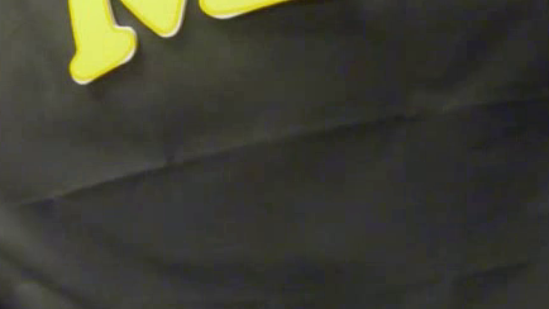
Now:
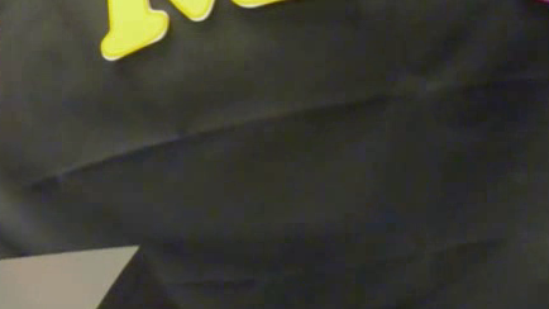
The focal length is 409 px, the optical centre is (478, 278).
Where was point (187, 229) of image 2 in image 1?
[189, 254]
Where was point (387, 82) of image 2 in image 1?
[397, 99]
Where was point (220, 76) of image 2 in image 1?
[204, 96]
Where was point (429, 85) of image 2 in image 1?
[447, 102]
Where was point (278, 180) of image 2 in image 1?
[280, 206]
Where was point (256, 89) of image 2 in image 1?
[245, 109]
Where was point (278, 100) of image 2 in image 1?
[272, 121]
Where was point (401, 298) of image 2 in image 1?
out of view
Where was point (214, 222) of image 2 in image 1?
[216, 247]
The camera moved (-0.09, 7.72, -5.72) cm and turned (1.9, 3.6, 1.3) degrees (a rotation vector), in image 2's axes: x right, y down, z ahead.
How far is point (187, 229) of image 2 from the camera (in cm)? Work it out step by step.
Same point in image 1: (189, 254)
Lens distortion: too large to triangulate
Depth ≈ 55.3 cm
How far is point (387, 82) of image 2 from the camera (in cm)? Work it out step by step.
Same point in image 1: (397, 99)
Lens distortion: too large to triangulate
Depth ≈ 44.0 cm
